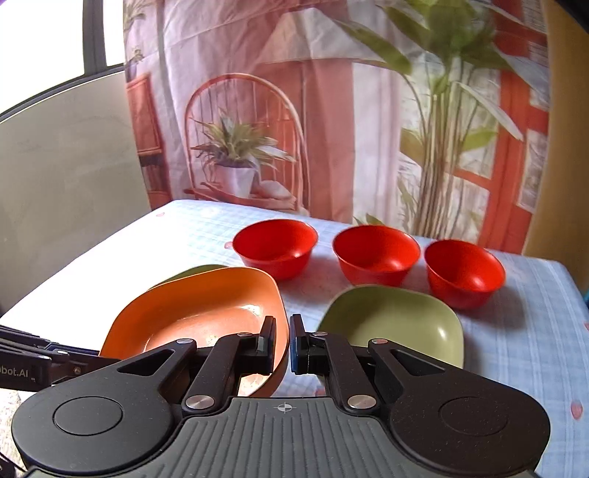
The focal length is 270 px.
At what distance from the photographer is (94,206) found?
1.052m

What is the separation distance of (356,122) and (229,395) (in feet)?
1.863

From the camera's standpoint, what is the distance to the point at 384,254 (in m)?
0.398

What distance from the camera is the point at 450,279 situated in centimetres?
35.0

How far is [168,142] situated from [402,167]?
754 mm

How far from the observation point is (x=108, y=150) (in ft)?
3.252

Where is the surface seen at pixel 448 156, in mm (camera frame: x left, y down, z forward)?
(-320, -195, 431)

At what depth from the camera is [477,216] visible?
1.459 ft

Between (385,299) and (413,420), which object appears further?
(385,299)

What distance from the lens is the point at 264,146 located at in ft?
2.131

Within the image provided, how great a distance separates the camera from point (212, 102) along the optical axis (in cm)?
65.5

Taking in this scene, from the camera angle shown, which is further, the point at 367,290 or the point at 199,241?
the point at 199,241

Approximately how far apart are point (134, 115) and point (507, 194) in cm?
118.7

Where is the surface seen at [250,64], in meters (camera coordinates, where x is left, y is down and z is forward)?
(0.073, -0.461, 0.540)

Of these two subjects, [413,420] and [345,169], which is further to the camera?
[345,169]

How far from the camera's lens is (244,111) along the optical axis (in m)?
0.623

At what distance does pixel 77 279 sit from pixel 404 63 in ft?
2.479

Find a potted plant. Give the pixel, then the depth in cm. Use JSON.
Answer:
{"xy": [236, 162], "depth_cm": 72.0}

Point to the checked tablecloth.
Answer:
(534, 331)
